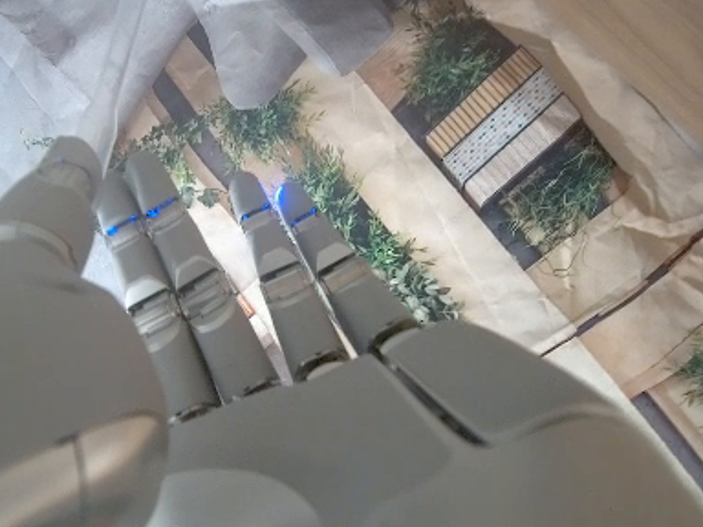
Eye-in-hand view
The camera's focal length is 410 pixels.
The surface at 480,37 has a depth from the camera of 46.9 centimetres.
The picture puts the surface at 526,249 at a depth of 47.9 centimetres.
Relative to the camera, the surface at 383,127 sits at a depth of 46.9 centimetres.
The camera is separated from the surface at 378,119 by 46.8 centimetres.
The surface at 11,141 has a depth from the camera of 53.2 centimetres.
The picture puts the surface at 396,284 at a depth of 49.5 centimetres.
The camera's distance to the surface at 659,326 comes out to 47.6 centimetres.
